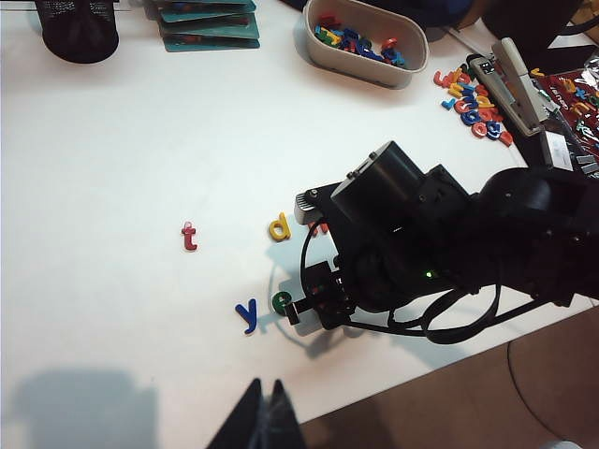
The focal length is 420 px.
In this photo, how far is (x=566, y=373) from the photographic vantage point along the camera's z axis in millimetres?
1388

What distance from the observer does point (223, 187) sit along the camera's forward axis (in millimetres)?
500

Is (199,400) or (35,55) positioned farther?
(35,55)

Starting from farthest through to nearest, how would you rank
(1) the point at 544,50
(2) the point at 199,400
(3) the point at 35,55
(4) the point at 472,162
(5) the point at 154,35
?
(1) the point at 544,50
(4) the point at 472,162
(5) the point at 154,35
(3) the point at 35,55
(2) the point at 199,400

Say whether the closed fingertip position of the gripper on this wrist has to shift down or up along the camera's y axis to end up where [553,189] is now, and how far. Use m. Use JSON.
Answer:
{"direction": "up", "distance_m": 0.058}

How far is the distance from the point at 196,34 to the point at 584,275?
53.1 cm

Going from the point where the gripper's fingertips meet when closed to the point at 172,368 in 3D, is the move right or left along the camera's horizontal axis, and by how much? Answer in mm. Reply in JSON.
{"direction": "left", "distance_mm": 119}

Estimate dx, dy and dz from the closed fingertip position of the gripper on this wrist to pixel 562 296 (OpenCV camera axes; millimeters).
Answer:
(148, 1, 137)

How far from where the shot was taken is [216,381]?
1.353 feet

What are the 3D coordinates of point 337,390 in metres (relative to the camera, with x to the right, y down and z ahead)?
(0.031, 0.170, 0.441)

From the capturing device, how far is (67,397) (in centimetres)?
37.3

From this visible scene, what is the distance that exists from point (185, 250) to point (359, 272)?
7.92 inches

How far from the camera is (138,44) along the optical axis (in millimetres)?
548

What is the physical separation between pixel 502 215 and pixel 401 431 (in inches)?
43.30

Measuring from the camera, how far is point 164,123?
512 mm

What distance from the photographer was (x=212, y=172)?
0.504 meters

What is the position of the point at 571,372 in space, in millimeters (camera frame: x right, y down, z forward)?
(861, 480, 1393)

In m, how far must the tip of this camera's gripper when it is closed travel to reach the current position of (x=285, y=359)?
0.359

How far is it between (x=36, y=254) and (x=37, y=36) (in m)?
0.282

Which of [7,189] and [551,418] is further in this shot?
[551,418]

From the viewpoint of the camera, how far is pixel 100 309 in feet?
1.343

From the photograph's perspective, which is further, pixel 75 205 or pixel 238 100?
pixel 238 100

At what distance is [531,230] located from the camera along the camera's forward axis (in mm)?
217

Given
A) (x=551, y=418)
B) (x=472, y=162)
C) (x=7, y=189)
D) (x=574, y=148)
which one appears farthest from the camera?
(x=551, y=418)

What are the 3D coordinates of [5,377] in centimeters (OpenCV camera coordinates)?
(-26.0, 13.1, 36.5)

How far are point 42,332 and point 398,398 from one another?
1.020 metres

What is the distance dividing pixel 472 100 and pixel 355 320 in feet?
1.401
